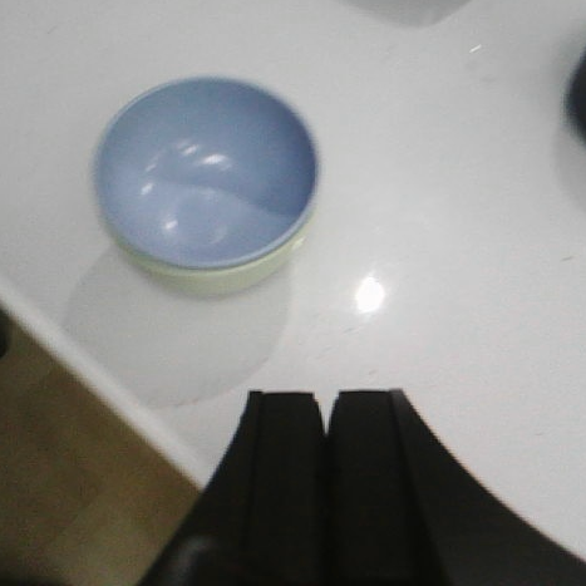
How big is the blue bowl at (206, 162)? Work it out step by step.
Real size ≈ 13.1 cm
Edge pixels: (95, 183), (315, 166)
Size in pixels = sqrt((315 - 95)^2 + (183 - 166)^2) = 221 px
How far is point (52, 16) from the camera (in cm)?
55.1
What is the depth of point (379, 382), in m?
0.381
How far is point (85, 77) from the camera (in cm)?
51.2
